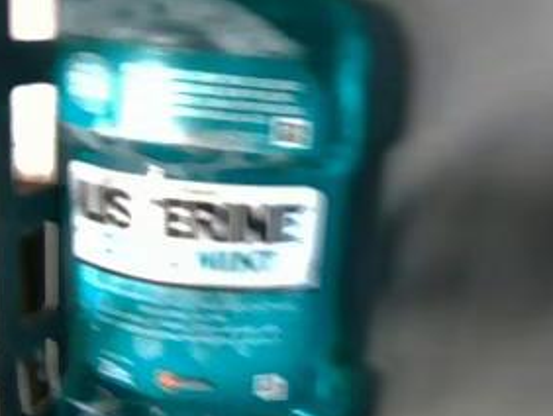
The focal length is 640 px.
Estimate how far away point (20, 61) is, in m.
0.137
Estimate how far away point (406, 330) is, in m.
0.181
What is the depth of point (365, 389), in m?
0.190
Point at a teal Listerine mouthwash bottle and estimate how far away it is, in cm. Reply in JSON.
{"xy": [214, 65], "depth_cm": 12.5}
